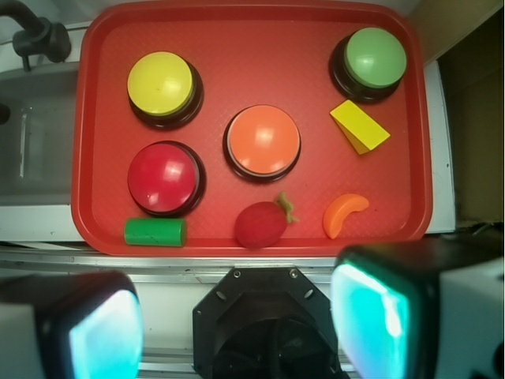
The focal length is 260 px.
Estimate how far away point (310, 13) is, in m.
0.299
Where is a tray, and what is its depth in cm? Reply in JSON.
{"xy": [87, 119], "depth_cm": 28.7}
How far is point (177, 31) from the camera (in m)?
0.302
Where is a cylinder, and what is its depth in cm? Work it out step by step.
Position in the image: (155, 231)
Endpoints: (124, 232), (185, 232)
Span in the image = 185 - 124 = 61 px
Physical span ~ 6.4 cm
Depth = focal length * physical span / span in the image = 260 * 6.4 / 61 = 27.3 cm
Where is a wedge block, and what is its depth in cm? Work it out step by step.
Position in the image: (359, 125)
Endpoints: (345, 135), (370, 116)
Span in the image = sqrt((370 - 345)**2 + (135 - 116)**2) = 31 px
Physical span ~ 3.5 cm
Depth = focal length * physical span / span in the image = 260 * 3.5 / 31 = 29.4 cm
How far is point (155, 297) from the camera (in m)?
0.283
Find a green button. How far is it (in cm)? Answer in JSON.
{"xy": [375, 57], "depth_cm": 27.0}
